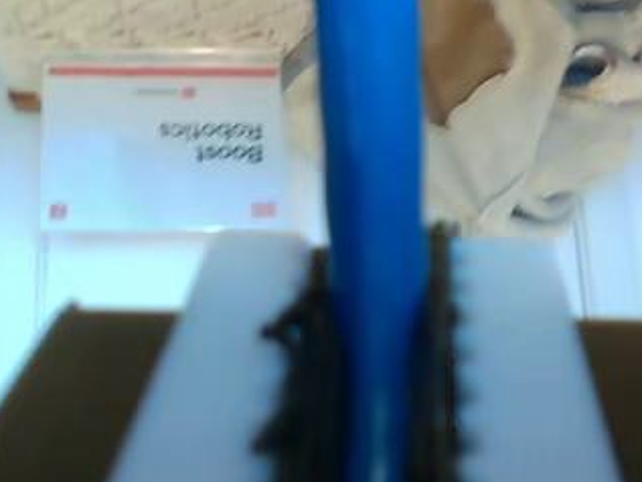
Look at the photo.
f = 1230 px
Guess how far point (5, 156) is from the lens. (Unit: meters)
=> Roughly 1.733 m from the viewpoint.
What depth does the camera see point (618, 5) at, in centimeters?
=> I'd say 153.5 cm.
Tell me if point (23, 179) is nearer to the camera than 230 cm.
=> Yes.
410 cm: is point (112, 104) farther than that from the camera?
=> No.
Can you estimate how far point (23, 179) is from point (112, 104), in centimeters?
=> My estimate is 16.1 cm.
